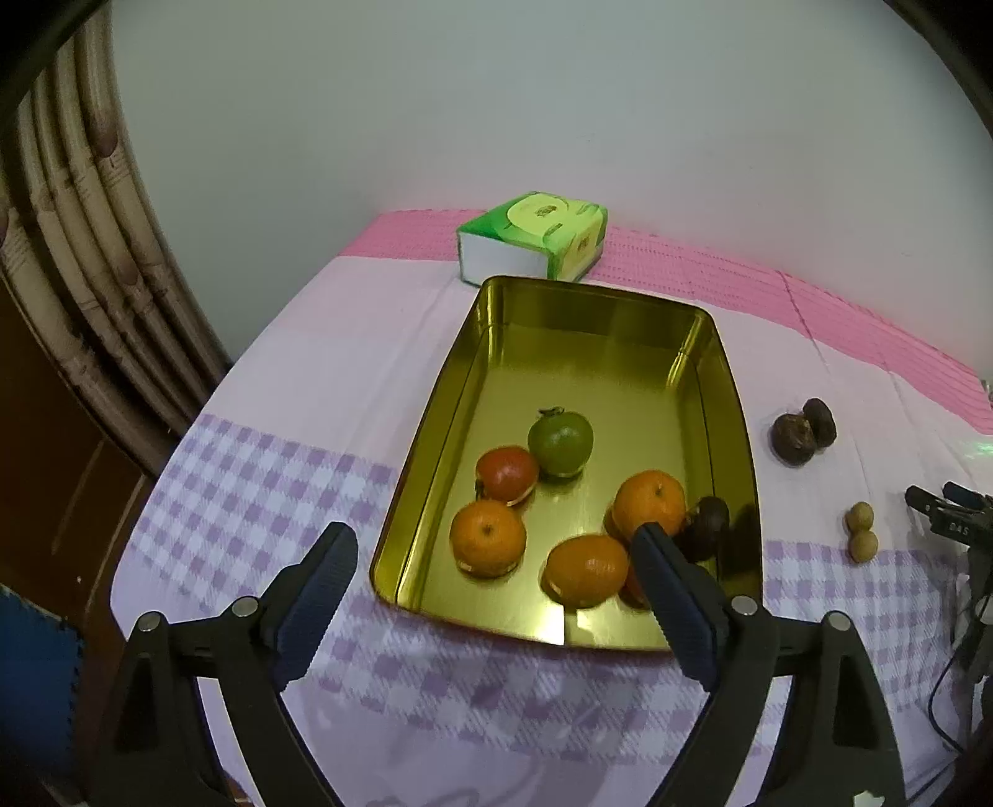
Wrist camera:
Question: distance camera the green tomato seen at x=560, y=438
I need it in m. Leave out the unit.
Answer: 0.207

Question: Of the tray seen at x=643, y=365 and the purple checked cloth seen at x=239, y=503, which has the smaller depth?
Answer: purple checked cloth

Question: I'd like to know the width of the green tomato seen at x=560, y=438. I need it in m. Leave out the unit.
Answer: 0.037

